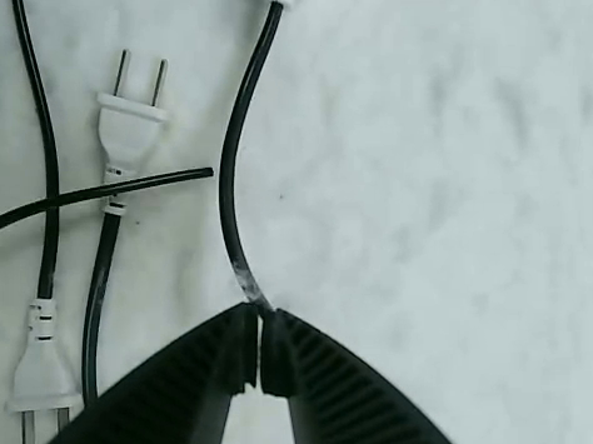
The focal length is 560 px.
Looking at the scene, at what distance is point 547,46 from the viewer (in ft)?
0.62

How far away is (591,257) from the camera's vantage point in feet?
0.62

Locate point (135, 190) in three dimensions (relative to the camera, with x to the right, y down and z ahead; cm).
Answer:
(-5.4, -1.1, 19.2)

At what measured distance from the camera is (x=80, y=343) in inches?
7.76

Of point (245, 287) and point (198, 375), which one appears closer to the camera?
point (198, 375)

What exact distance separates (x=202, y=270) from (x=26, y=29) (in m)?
0.10

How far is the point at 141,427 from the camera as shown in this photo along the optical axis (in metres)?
0.09

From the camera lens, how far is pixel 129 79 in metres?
0.19

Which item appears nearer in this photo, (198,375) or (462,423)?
(198,375)

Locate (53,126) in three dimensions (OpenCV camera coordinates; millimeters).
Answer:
(-83, -33, 195)

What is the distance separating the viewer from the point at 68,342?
0.20 m

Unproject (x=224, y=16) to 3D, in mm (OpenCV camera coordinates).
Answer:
(-24, -68, 192)

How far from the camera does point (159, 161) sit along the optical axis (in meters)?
0.19

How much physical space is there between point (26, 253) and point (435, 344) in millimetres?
146

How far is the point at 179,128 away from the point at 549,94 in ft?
0.41

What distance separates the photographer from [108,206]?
192 millimetres

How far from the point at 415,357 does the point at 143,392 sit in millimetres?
116

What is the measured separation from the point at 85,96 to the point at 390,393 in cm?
14.8

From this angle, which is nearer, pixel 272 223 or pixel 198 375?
pixel 198 375

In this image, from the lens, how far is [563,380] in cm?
19.2

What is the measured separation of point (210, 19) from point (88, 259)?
0.302 ft
